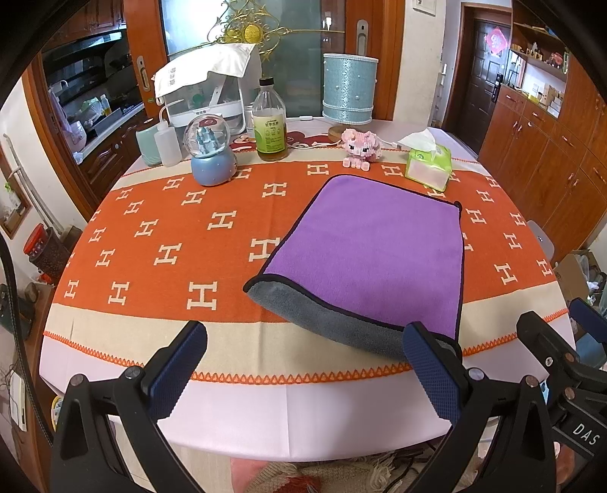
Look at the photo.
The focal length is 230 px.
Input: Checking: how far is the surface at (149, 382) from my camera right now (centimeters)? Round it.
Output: 6 cm.
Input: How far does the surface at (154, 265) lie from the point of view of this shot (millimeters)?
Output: 340 mm.
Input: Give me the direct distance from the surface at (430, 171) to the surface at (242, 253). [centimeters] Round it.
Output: 41 cm.
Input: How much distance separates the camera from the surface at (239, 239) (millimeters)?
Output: 368 mm.
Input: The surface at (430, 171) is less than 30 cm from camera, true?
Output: No.
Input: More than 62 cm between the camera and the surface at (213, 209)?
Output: No.
